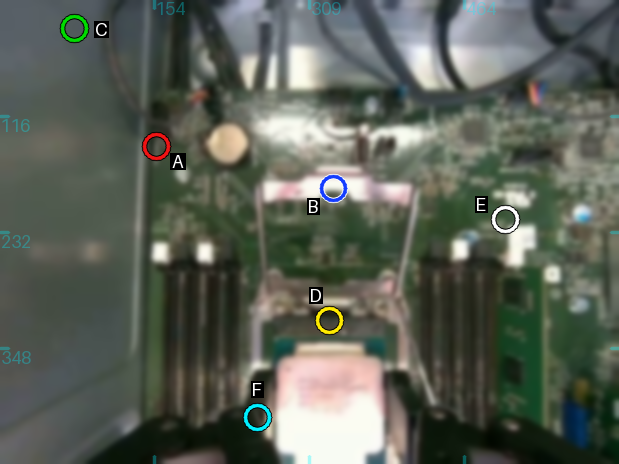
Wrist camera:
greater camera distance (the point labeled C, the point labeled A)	The point labeled A
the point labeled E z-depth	7.4 inches
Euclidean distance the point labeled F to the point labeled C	5.6 inches
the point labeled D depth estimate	6.6 inches
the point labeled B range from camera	7.4 inches
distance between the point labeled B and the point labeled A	3.6 inches
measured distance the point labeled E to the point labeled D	4.0 inches
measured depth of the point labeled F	4.2 inches
